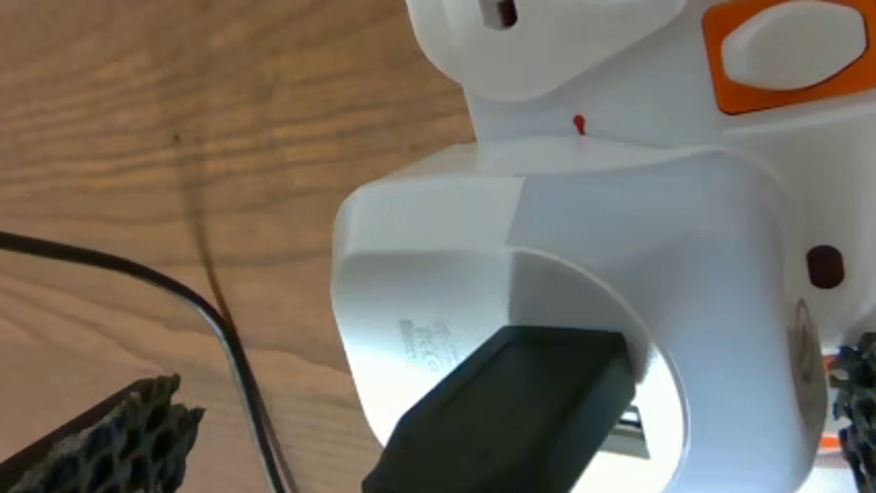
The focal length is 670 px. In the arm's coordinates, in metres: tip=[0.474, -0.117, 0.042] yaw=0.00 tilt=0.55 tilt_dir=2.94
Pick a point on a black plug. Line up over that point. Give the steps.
Black plug: pixel (495, 440)
Going straight down, the gripper lands at: (622, 263)
Error right in the picture ≈ 0.018 m, ignoring height (the point only appears left of the landing spot because of the viewpoint)
Error up in the picture ≈ 0.022 m, ignoring height (the point only appears below the landing spot because of the viewpoint)
Picture right, in the arm's axes = (cos(yaw), sin(yaw)) = (cos(0.00), sin(0.00)) = (1.000, 0.000)
Picture up, in the arm's axes = (-sin(yaw), cos(yaw)) = (0.000, 1.000)
Move = error right * picture right + error up * picture up = 0.018 * (1.000, 0.000) + 0.022 * (0.000, 1.000) = (0.018, 0.022) m
Goal = tip + move = (0.474, -0.117) + (0.018, 0.022) = (0.492, -0.095) m
Length of the move = sqrt(0.018^2 + 0.022^2) = 0.028 m
Lined up to begin with (within 0.02 m)? 0.028 >= 0.02, so no
